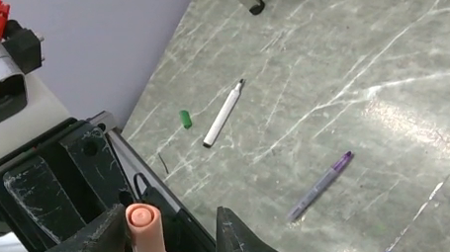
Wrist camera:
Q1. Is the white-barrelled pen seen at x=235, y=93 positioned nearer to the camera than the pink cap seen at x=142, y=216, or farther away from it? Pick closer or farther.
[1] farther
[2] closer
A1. 1

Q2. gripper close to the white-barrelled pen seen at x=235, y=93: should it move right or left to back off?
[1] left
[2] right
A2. 1

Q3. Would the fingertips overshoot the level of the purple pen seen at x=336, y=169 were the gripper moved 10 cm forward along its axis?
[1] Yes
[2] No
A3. 2

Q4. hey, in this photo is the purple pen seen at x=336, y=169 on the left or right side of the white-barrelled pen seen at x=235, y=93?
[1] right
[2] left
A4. 1

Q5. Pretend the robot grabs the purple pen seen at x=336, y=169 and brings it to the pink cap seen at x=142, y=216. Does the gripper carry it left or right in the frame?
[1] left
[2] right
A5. 1

